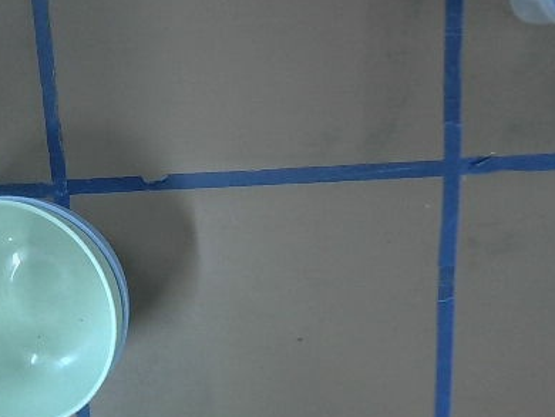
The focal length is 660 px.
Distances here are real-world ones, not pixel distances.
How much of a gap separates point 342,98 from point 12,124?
0.21 meters

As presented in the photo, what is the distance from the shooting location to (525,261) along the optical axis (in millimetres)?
427

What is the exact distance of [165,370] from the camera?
44.1cm

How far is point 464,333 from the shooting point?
435 mm

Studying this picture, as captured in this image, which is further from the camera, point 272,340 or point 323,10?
point 272,340

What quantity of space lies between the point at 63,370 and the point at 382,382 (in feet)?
0.70

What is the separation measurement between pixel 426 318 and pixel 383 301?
30 millimetres

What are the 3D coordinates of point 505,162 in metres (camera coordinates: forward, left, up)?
(0.416, -0.136, 0.027)

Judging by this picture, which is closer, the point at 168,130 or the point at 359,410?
the point at 168,130

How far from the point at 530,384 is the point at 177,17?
323 millimetres

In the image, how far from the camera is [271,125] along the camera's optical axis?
0.41 meters

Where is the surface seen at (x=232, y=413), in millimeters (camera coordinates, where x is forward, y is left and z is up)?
(446, 30, -141)

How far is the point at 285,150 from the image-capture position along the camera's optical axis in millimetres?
413

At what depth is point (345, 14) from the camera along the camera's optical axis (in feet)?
1.31

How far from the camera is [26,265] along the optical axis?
417mm

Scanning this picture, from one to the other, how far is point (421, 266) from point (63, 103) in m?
0.25

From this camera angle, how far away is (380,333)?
43.5 cm

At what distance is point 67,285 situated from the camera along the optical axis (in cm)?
42.1

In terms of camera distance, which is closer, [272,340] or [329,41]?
[329,41]

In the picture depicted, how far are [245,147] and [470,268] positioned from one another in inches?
6.30

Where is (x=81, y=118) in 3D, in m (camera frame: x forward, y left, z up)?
(0.411, 0.123, 0.057)
